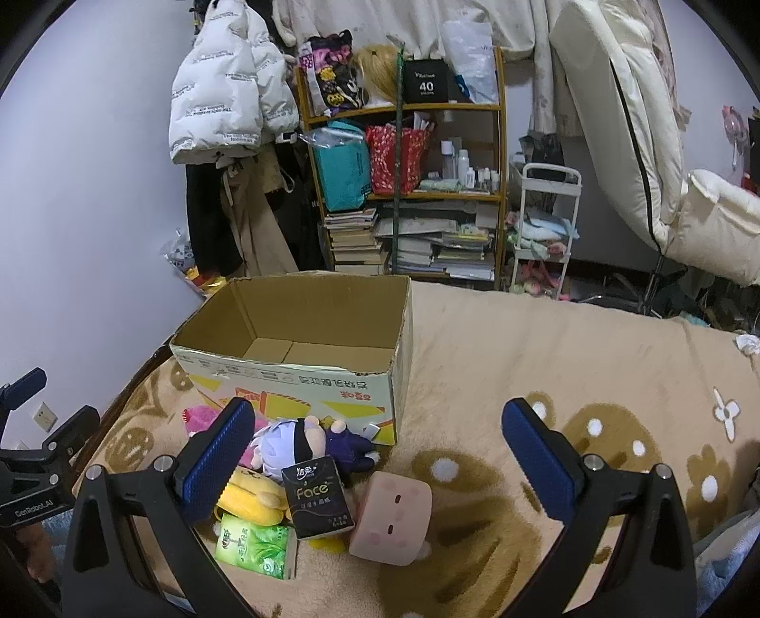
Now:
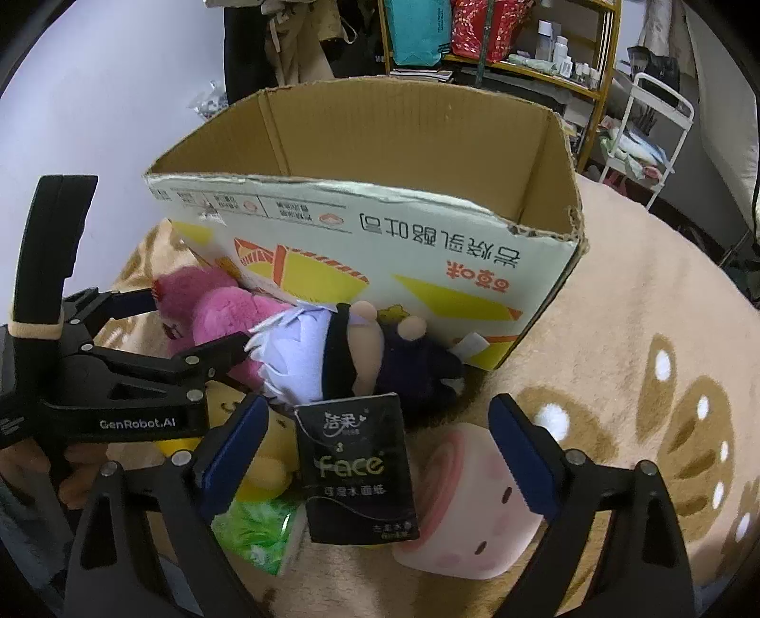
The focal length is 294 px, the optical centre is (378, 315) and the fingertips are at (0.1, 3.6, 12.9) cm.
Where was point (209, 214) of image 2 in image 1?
[220, 374]
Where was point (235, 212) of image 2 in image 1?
[238, 374]
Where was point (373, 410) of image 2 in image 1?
[319, 463]
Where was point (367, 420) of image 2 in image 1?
[317, 468]
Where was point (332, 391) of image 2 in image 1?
[301, 463]
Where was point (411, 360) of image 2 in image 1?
[340, 443]
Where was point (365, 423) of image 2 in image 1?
[316, 470]
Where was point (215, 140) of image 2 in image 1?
[208, 318]
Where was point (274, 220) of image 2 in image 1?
[260, 379]
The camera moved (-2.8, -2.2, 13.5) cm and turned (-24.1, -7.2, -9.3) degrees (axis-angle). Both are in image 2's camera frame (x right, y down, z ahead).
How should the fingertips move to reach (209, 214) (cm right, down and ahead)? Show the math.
Same point in image 1: (220, 374)
Lens distortion: too large to triangulate
Depth by eye ≈ 13.9 cm
Right of the camera ≈ -9.5 cm
Down from the camera ≈ -5.7 cm
Offset = (right, down, depth) - fingertips = (-9.5, -5.7, 13.9) - (0.1, 3.6, 12.9) = (-9.6, -9.3, 1.0) cm
Would closing now pinch that exact spot? no
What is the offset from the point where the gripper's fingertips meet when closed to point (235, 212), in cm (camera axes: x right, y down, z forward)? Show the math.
Same point in image 1: (238, 374)
Lens distortion: too large to triangulate
Depth by eye ≈ 12.8 cm
Right of the camera ≈ -7.1 cm
Down from the camera ≈ -5.1 cm
Offset = (right, down, depth) - fingertips = (-7.1, -5.1, 12.8) - (0.1, 3.6, 12.9) = (-7.2, -8.7, -0.1) cm
Would closing now pinch that exact spot? no
